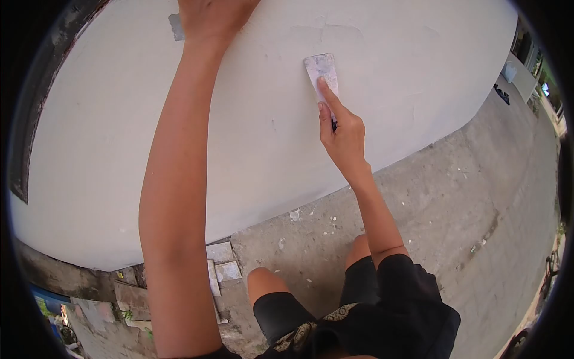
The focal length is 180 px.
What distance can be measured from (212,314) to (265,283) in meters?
0.480

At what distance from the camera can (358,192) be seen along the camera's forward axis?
304mm

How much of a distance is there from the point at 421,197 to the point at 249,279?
861mm

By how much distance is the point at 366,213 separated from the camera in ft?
1.024

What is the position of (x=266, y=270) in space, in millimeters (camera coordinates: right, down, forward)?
(-96, 339, 634)

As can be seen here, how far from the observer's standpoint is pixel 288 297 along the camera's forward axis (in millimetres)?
521

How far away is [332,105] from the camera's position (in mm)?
251

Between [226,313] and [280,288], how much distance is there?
0.440 m

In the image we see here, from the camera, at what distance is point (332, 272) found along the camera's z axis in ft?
2.283

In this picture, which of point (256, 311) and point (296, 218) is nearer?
point (256, 311)

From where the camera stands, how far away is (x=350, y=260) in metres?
0.565

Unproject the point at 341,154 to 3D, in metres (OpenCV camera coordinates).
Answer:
(0.076, -0.041, 0.276)

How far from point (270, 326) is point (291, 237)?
1.309 feet

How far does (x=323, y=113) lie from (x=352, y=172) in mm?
104

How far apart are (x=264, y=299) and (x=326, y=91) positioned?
0.613 metres

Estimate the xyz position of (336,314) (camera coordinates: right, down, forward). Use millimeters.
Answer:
(82, 249, 269)

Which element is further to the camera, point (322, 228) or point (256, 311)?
point (322, 228)

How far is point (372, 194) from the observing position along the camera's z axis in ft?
0.981

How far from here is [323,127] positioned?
276mm

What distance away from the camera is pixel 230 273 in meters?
0.755
